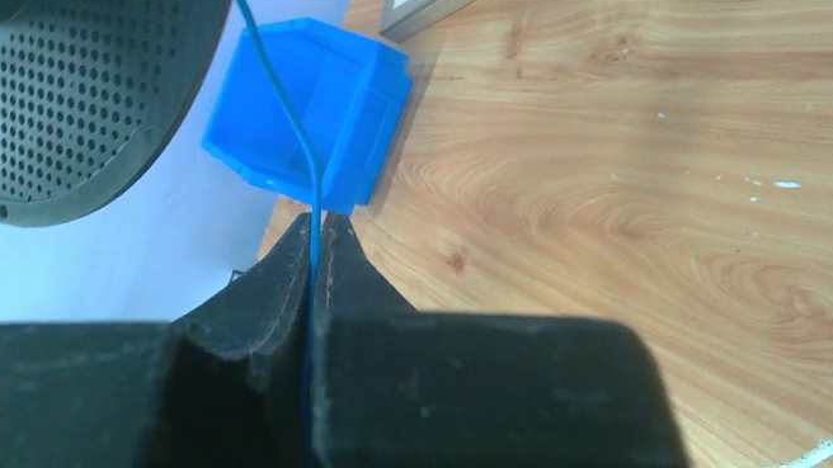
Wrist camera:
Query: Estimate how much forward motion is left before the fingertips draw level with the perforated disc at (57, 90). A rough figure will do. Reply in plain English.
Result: Approximately 2 cm.
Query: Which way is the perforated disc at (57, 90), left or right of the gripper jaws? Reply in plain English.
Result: From what I can see, left.
